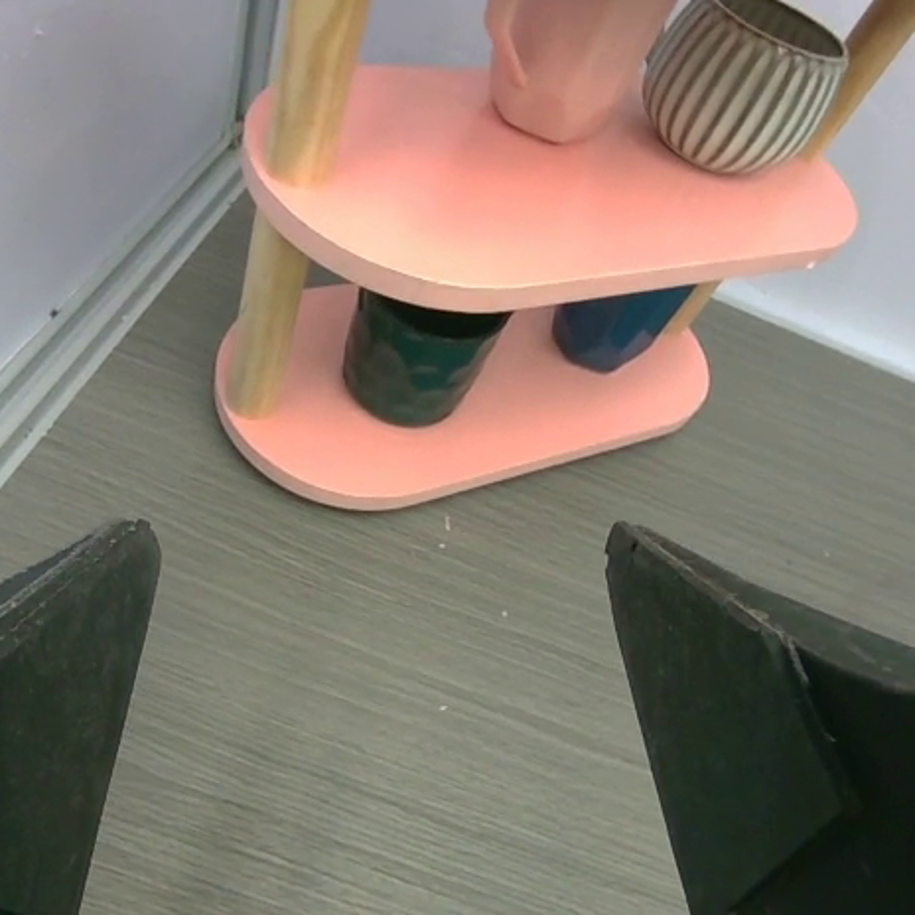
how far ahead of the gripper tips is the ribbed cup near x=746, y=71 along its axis 32.1 centimetres.
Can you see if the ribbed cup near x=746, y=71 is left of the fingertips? No.
